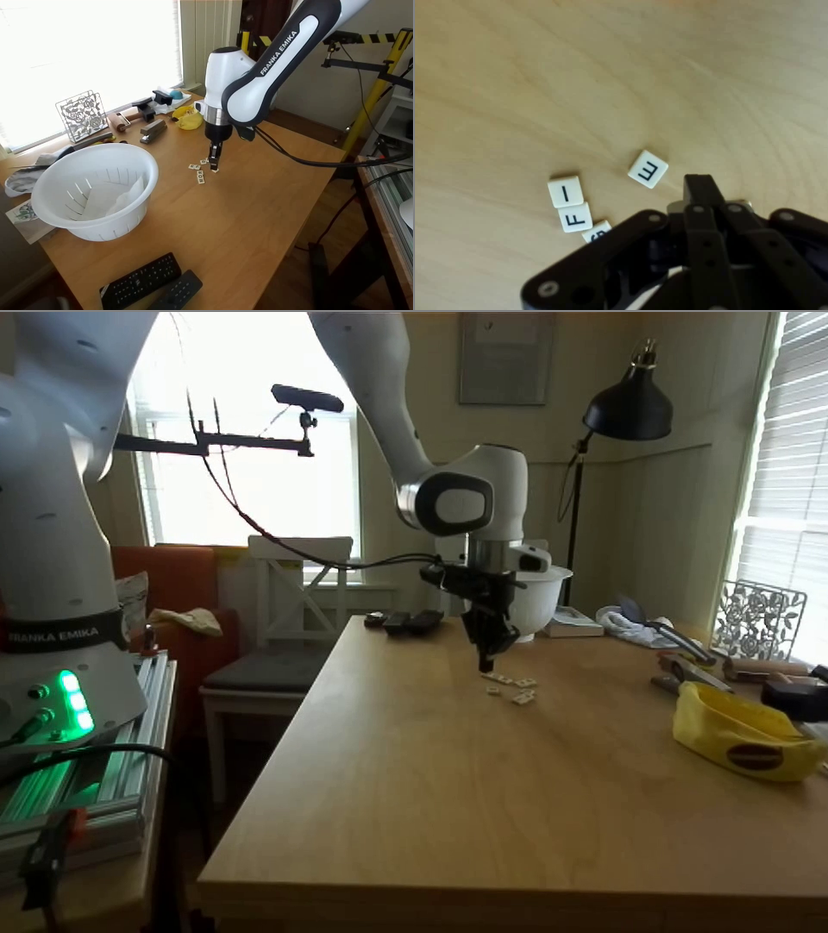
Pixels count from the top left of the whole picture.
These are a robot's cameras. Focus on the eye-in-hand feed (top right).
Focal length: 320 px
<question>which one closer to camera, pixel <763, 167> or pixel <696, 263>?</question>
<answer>pixel <696, 263></answer>
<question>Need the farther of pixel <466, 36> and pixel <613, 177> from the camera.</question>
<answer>pixel <613, 177></answer>
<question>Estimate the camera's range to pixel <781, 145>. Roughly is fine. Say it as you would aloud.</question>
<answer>nineteen centimetres</answer>
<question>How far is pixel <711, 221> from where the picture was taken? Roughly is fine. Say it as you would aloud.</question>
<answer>twelve centimetres</answer>
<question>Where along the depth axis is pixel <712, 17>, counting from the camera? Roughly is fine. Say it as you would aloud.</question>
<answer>sixteen centimetres</answer>
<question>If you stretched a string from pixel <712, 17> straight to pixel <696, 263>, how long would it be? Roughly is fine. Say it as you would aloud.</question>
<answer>thirteen centimetres</answer>
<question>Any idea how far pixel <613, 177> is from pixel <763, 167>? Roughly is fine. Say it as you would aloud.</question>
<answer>nine centimetres</answer>
